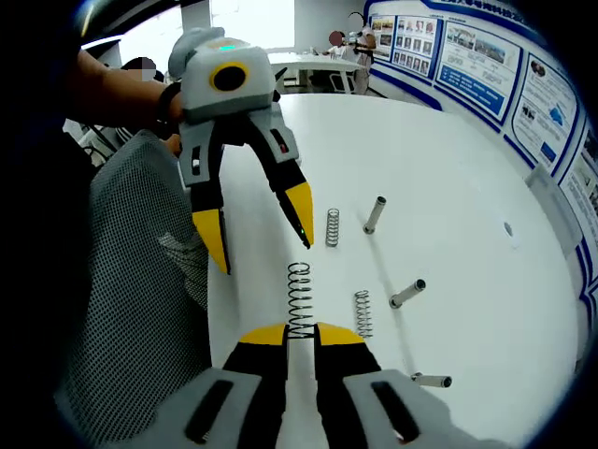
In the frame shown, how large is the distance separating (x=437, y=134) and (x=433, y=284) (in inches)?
21.64

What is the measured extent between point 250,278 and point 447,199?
362mm

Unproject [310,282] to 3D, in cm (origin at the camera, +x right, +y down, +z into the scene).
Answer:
(0.9, 5.6, 21.5)

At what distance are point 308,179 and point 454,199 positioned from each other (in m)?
0.290

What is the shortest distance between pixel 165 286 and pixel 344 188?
0.937 ft

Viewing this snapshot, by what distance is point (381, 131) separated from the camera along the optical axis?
1.426ft

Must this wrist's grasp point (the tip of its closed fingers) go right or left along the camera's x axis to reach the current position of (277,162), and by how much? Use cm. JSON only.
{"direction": "left", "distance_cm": 2.4}

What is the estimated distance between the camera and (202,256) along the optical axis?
25.0cm

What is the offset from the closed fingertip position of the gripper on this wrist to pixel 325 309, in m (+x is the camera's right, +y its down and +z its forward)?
(0.020, 0.021, 0.072)

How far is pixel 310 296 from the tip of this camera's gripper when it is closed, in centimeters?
8.1

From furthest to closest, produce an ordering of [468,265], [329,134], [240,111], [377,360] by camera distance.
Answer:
[329,134] > [468,265] > [377,360] > [240,111]

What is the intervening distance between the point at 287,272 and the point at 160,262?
154mm

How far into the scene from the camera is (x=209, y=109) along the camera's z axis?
0.400 ft

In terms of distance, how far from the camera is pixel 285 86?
3010 millimetres

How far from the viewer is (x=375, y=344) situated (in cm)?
17.3

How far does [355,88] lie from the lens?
184.6cm

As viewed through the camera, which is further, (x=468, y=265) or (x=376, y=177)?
(x=376, y=177)

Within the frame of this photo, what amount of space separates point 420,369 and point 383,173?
31.5 cm

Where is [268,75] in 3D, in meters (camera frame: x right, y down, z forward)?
(-0.025, -0.115, 0.111)

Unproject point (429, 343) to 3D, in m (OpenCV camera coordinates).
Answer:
(0.146, 0.130, 0.166)

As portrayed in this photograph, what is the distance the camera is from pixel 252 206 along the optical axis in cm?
27.8

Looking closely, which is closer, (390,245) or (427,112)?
(390,245)

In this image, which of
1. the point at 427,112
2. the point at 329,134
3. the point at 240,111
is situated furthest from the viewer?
the point at 427,112

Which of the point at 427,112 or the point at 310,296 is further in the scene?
the point at 427,112

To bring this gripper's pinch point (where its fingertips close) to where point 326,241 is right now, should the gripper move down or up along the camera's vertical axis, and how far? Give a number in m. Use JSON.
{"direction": "up", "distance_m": 0.049}

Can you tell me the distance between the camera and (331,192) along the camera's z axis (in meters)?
0.296

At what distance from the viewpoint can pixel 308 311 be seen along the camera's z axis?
196mm
